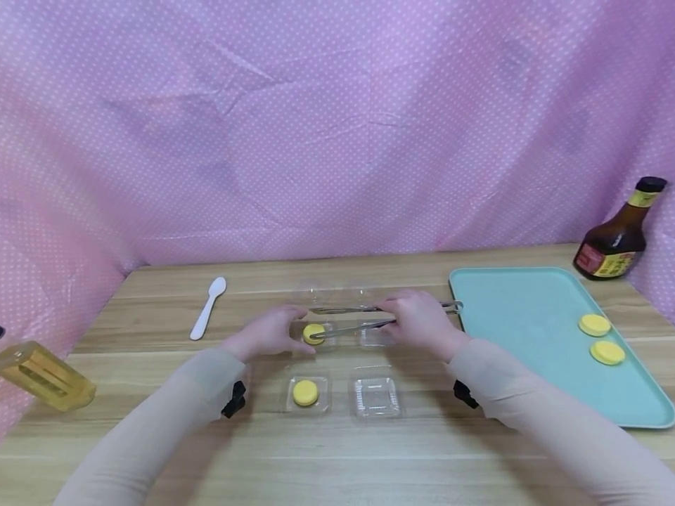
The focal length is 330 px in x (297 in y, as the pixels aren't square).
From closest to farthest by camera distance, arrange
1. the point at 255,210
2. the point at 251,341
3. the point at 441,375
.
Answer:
the point at 251,341, the point at 441,375, the point at 255,210

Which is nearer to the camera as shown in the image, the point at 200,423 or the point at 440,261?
the point at 200,423

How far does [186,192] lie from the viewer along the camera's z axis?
628 millimetres

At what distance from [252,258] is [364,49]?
1.590 feet

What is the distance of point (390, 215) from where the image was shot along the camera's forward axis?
0.633m

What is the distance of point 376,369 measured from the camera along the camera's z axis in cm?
49.6

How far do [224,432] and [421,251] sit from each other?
528 mm

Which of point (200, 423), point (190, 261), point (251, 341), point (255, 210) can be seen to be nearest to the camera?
point (200, 423)

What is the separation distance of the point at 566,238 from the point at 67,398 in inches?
36.97

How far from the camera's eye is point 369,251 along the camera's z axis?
2.353 feet

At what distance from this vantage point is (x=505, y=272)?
627mm

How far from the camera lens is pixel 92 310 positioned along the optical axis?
0.619 metres

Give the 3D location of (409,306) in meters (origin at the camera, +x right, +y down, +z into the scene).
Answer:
(0.094, 0.079, 0.434)

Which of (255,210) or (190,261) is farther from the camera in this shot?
(190,261)

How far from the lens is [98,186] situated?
0.587 m

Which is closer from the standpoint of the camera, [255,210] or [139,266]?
[255,210]

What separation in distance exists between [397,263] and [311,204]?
0.237 metres

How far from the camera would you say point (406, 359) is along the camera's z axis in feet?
1.653

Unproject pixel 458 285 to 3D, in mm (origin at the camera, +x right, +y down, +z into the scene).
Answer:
(224, 67, 611)

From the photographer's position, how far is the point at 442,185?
24.10 inches

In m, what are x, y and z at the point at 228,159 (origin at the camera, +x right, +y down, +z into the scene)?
(-0.201, -0.192, 0.594)

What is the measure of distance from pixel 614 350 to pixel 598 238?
21.1 cm

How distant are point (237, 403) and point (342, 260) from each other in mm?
399
